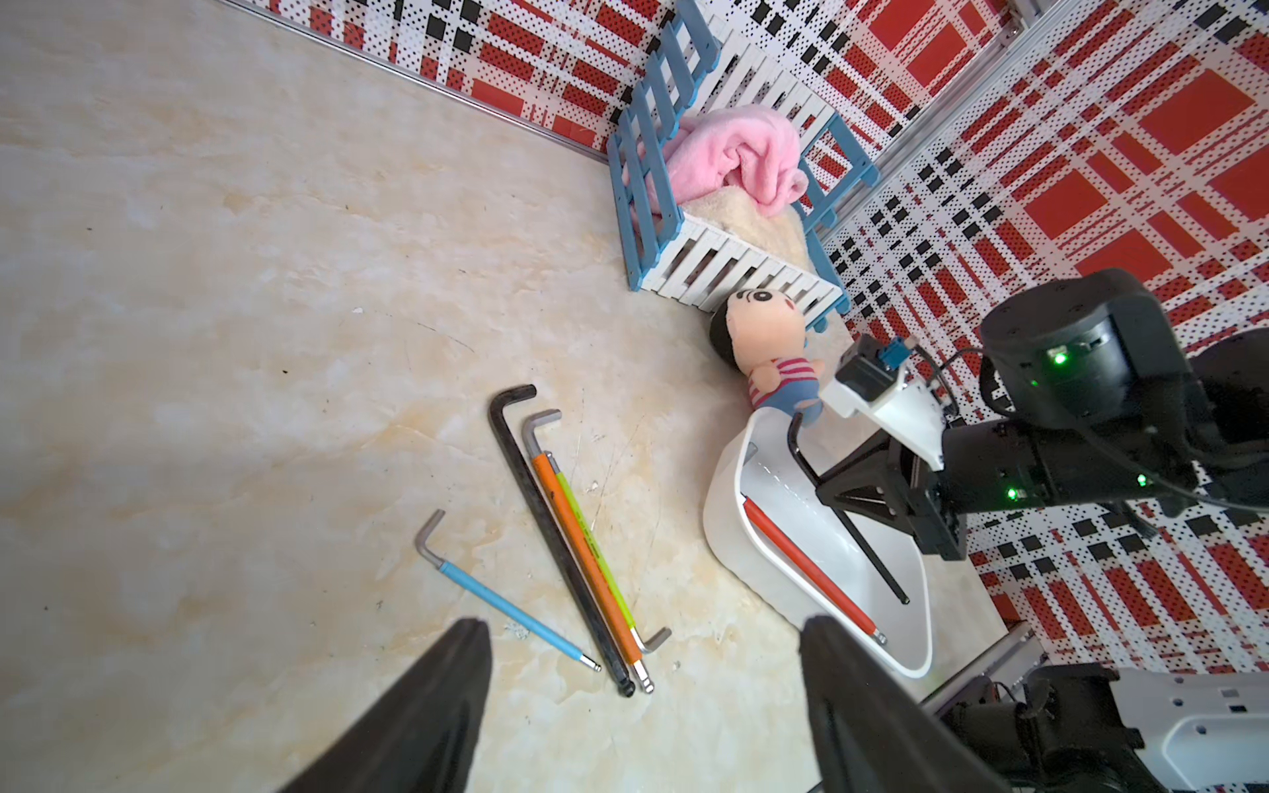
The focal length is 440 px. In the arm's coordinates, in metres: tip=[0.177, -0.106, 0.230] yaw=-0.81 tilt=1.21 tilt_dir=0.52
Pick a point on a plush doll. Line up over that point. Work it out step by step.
Plush doll: pixel (755, 326)
Going straight down, the gripper lands at: (420, 720)
Gap right in the picture ≈ 0.244 m
Gap up in the picture ≈ 0.349 m
Picture right, in the arm's axes = (cos(yaw), sin(yaw)) = (cos(-0.81), sin(-0.81)) = (0.689, -0.724)
Picture up, in the arm's axes = (-sin(yaw), cos(yaw)) = (0.724, 0.689)
Move = gap right × picture right + gap up × picture up = 0.244 × (0.689, -0.724) + 0.349 × (0.724, 0.689) = (0.421, 0.064) m
Target = tip + move = (0.177, -0.106) + (0.421, 0.064) = (0.598, -0.042) m
Length of the move = √(0.421² + 0.064²) = 0.426 m
Lined up before the move (within 0.02 m)? 0.426 ≥ 0.02, so no
